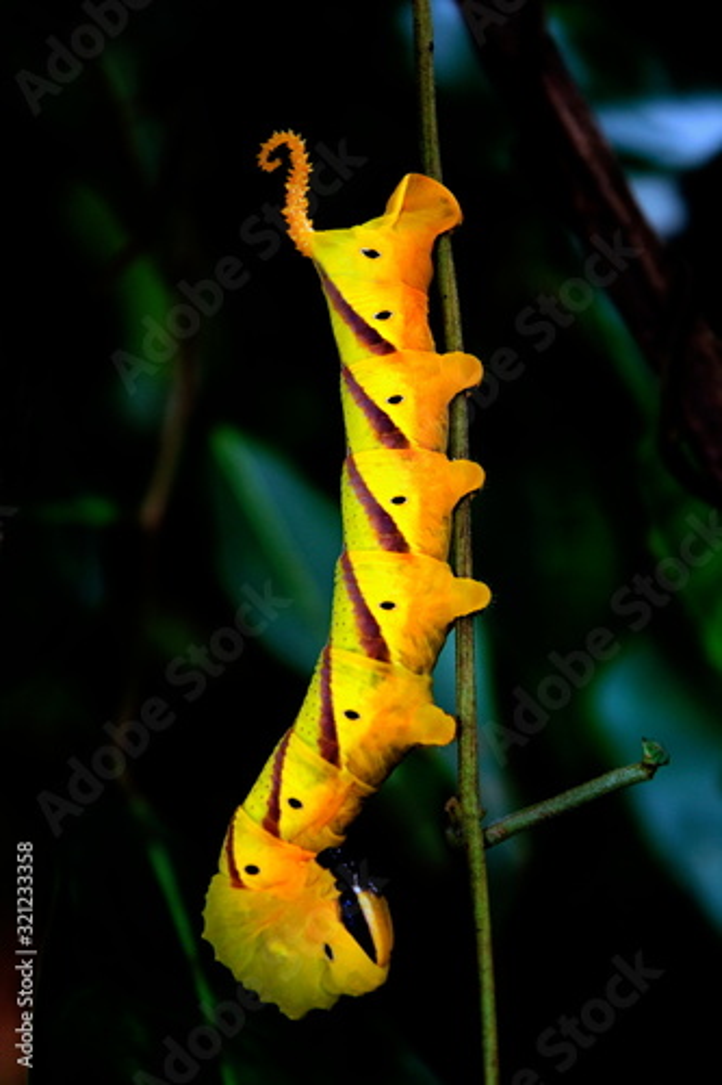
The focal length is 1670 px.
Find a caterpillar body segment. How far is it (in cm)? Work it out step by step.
Location: (374, 615)
Edge pixels: (302, 1012), (419, 179)
Size in the image = sqrt((419 - 302)**2 + (1012 - 179)**2) = 841 px
Real size ~ 10.5 cm
Distance from the camera = focal length * real size / size in the image = 1670 * 10.5 / 841 = 20.9 cm
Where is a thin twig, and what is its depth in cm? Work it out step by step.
Location: (566, 797)
Edge pixels: (452, 843), (668, 756)
Size in the image = sqrt((668 - 452)**2 + (843 - 756)**2) = 233 px
Real size ~ 2.5 cm
Distance from the camera = focal length * real size / size in the image = 1670 * 2.5 / 233 = 17.9 cm
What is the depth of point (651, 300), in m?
0.242
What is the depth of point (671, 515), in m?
0.251
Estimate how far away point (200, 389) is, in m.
0.263
